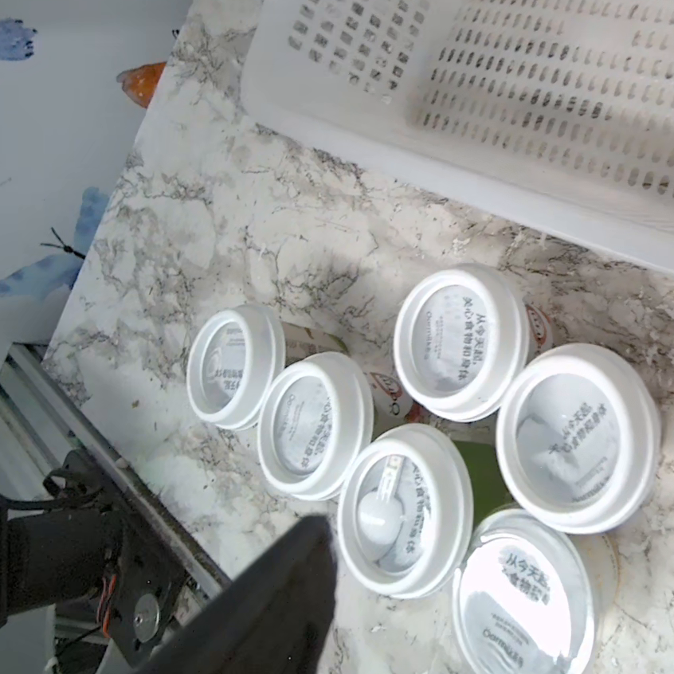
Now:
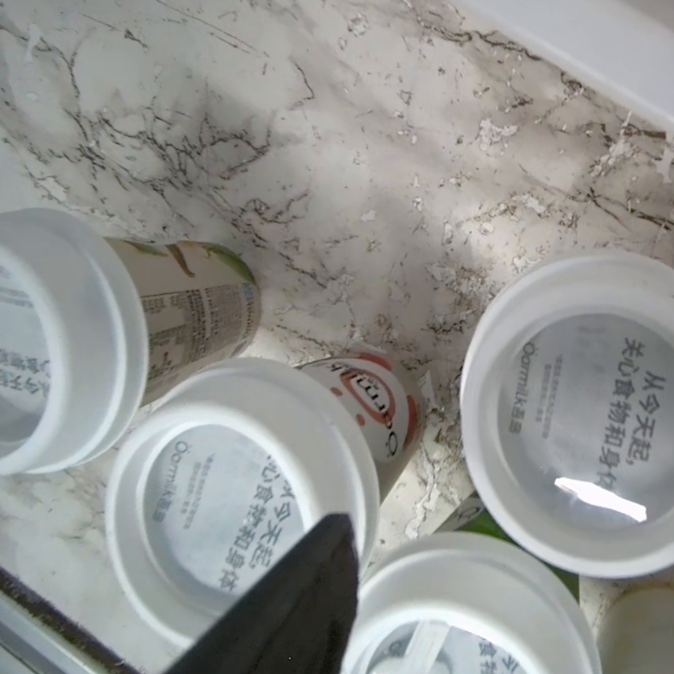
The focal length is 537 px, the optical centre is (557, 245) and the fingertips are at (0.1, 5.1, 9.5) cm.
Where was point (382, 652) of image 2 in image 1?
[367, 486]
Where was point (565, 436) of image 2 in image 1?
[446, 356]
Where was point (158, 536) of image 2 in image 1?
[278, 445]
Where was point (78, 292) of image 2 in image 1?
[260, 330]
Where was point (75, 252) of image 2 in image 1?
[262, 315]
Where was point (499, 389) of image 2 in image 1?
[413, 334]
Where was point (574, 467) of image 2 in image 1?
[449, 370]
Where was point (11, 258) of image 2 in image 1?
[239, 318]
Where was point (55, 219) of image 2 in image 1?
[255, 306]
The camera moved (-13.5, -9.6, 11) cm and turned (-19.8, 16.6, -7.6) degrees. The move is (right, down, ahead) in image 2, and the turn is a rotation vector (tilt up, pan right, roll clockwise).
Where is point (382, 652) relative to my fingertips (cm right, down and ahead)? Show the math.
Same point in image 1: (367, 486)
Lens distortion: small
Without the rotation = (367, 486) rotated by (19.8, -16.6, 7.6) degrees = (171, 267)
Shift in y = 267 - 652 = -385 px
Pixels from centre = 267 - 245 = 22 px
Depth = (focal length × move down - pixels from centre × move ahead) / shift = (537 × (-9.6) - 22 × 11) / (-385) = (-5155.2 - 242) / (-385) = -5397.2 / (-385) = 14.0 cm
Right of the camera ≈ -4.6 cm
Down from the camera ≈ 9.9 cm
Offset = (right, down, depth) - fingertips = (-4.6, 9.9, 14.0) - (0.1, 5.1, 9.5) = (-4.7, 4.8, 4.5) cm
Between the fingers? no
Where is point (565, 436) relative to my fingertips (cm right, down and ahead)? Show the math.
Same point in image 1: (446, 356)
Lens distortion: small
Without the rotation = (446, 356) rotated by (19.8, -16.6, 7.6) degrees = (266, 141)
Shift in x = 266 - 565 = -299 px
Pixels from centre = 266 - 557 = -291 px
Depth = (focal length × move right - pixels from centre × move ahead) / shift = (537 × (-13.5) - (-291) × 11) / (-299) = (-7249.5 - (-3201)) / (-299) = -4048.5 / (-299) = 13.5 cm
Right of the camera ≈ 0.2 cm
Down from the camera ≈ 4.5 cm
Offset = (right, down, depth) - fingertips = (0.2, 4.5, 13.5) - (0.1, 5.1, 9.5) = (0.1, -0.6, 4.0) cm
Between the fingers? no
